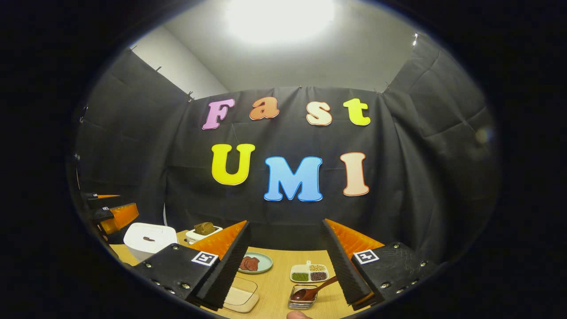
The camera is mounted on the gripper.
Q1. Guess how far pixel (x=170, y=177) is from the lens.
A1. Approximately 36.6 inches

Q2. Compute the depth of the green plate at pixel (x=267, y=263) in camera coordinates.
A2. Approximately 19.8 inches

Q3. Pixel (x=286, y=114) and pixel (x=358, y=246): which is further from the camera?
A3. Pixel (x=286, y=114)

Q4. Which is further off, pixel (x=241, y=173) or pixel (x=320, y=219)?
A4. Pixel (x=241, y=173)

Q5. Quick check: how far is the green plate at pixel (x=267, y=263) from pixel (x=241, y=173)?
A5. Approximately 25.5 inches

Q6. Tell me how far into the scene pixel (x=248, y=197) sits, measured from the camera.
A6. Approximately 34.0 inches

